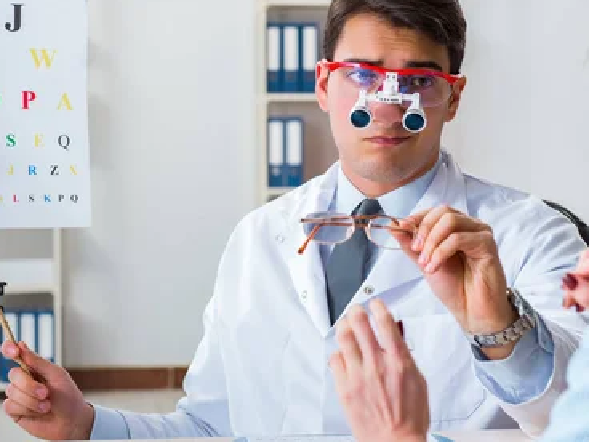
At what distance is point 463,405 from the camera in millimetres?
1692

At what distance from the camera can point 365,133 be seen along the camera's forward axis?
1.80 m

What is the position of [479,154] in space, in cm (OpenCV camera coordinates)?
(86, -31, 485)

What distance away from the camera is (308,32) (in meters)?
4.43

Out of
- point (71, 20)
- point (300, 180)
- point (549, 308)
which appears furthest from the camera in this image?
point (300, 180)

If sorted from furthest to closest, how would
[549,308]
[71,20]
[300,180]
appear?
[300,180], [71,20], [549,308]

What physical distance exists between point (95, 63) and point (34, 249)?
875 mm

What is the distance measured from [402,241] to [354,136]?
19.4 inches

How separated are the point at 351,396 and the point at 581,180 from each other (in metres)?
3.63

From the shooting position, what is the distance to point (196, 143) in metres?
4.75

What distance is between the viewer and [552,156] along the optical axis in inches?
184

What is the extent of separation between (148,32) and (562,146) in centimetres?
190

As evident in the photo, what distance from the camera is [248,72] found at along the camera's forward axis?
4747 millimetres

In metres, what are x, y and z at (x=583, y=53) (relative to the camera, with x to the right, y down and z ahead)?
(1.23, -0.71, 4.45)

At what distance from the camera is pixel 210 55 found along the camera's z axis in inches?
185

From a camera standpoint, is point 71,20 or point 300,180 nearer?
point 71,20

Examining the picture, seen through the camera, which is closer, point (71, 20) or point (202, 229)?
point (71, 20)

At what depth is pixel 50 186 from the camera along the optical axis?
6.58ft

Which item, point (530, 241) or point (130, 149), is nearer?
point (530, 241)

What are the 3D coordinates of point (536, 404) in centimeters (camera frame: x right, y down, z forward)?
(32, 24, 140)

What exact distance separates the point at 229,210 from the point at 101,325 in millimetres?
779

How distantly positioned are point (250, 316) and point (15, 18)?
723mm

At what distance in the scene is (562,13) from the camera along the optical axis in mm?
4590
